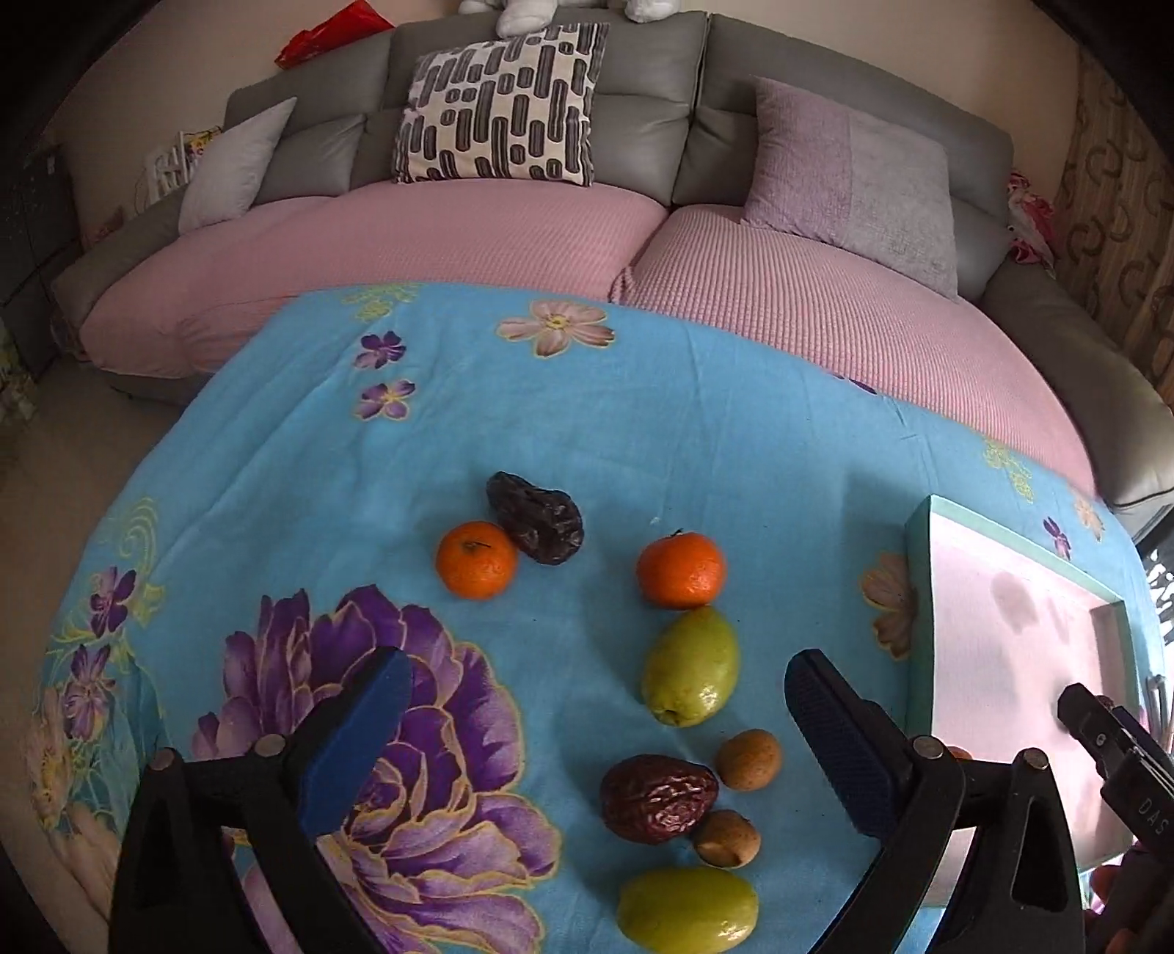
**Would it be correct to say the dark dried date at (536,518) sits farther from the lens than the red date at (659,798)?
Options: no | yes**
yes

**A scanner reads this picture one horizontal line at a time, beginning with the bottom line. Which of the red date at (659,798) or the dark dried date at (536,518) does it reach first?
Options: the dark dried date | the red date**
the red date

